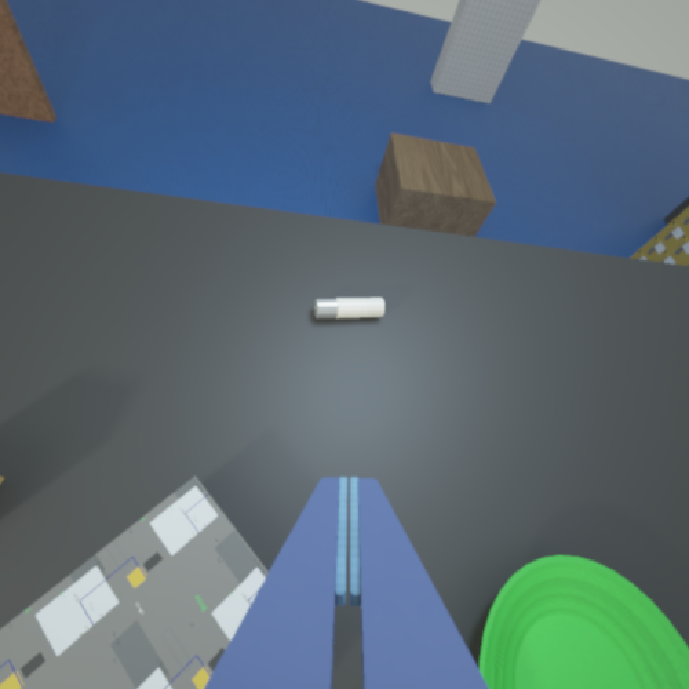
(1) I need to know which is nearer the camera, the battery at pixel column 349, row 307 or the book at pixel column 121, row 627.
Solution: The book is nearer the lens.
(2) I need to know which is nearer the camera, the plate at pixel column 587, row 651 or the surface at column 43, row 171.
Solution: The plate at pixel column 587, row 651 is nearer the lens.
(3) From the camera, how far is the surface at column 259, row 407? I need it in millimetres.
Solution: The camera is 298 mm from the surface at column 259, row 407.
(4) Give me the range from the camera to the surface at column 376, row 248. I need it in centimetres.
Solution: Maybe 42.1 cm.
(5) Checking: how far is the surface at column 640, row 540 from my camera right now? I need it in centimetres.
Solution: About 30.4 cm from the camera.
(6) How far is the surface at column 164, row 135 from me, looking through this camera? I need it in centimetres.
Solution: Roughly 180.0 cm.
